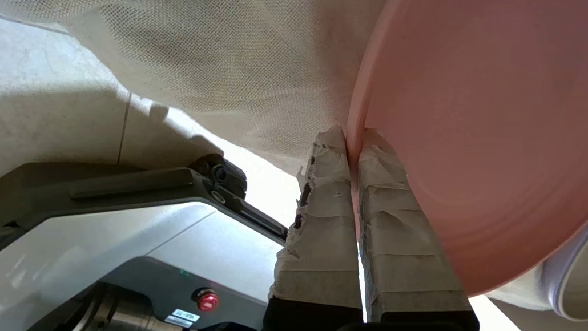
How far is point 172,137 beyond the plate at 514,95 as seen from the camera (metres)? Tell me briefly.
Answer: Estimated 0.487 m.
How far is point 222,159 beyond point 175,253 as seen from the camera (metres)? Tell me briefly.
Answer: Estimated 0.187 m.
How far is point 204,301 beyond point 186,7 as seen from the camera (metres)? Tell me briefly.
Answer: Estimated 0.386 m.
